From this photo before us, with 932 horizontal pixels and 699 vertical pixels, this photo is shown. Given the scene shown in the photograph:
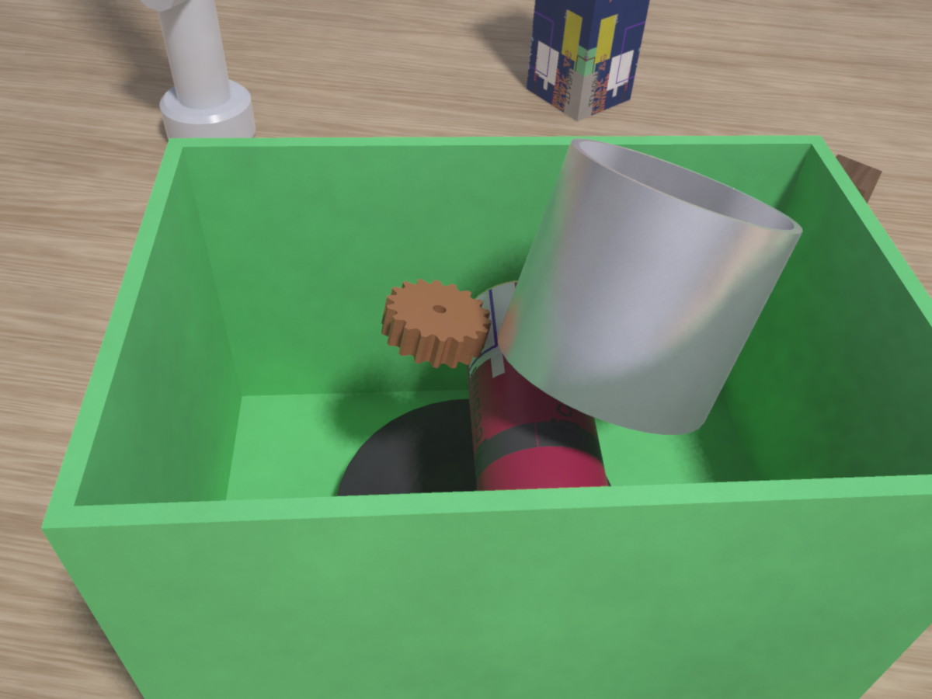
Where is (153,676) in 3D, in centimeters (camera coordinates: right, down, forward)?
(-11.4, 11.9, 30.3)

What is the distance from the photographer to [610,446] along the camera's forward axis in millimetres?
468

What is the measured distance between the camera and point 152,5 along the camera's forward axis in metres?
0.579

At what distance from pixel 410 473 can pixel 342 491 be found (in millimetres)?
41

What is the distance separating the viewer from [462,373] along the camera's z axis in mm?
483

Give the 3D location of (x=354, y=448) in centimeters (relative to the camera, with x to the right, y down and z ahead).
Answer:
(-6.2, 5.5, 46.1)

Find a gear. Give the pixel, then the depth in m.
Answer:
(436, 323), 0.344 m

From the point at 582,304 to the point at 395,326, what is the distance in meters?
0.090

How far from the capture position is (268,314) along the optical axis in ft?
1.440

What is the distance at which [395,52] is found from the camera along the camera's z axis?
2.603ft

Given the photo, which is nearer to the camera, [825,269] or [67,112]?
[825,269]

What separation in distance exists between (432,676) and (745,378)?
25.0cm

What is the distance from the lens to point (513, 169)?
0.385 meters

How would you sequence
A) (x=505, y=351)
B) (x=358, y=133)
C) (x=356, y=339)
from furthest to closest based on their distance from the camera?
(x=358, y=133) → (x=356, y=339) → (x=505, y=351)

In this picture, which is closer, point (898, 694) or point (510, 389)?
point (510, 389)

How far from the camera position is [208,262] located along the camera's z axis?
0.407 m

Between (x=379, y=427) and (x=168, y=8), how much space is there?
0.347 metres

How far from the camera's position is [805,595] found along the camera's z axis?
29.2 cm
